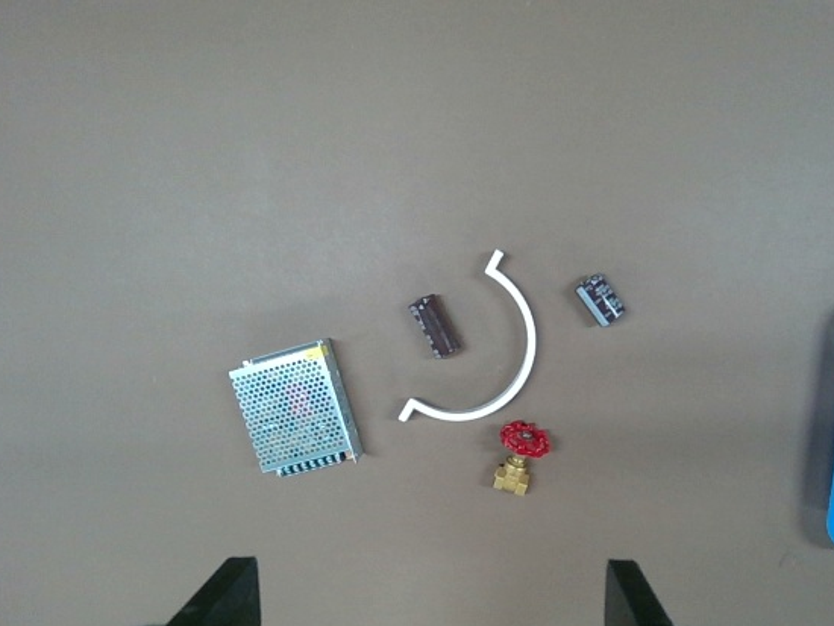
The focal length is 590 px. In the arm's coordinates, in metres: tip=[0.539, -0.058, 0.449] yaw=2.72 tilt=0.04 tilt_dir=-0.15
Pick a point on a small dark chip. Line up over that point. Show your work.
Small dark chip: at (428, 311)
Where the gripper would land: (477, 386)
Error right in the picture ≈ -0.047 m
Error up in the picture ≈ 0.079 m
Picture right, in the arm's axes = (cos(yaw), sin(yaw)) = (cos(2.72), sin(2.72)) = (-0.912, 0.409)
Picture up, in the arm's axes = (-sin(yaw), cos(yaw)) = (-0.409, -0.912)
Move = error right · picture right + error up · picture up = -0.047 · (-0.912, 0.409) + 0.079 · (-0.409, -0.912) = (0.011, -0.091) m
Target = tip + move = (0.539, -0.058) + (0.011, -0.091) = (0.550, -0.149) m
Length of the move = √(0.011² + (-0.091)²) = 0.092 m
Lined up before the move (within 0.02 m)? 0.092 ≥ 0.02, so no
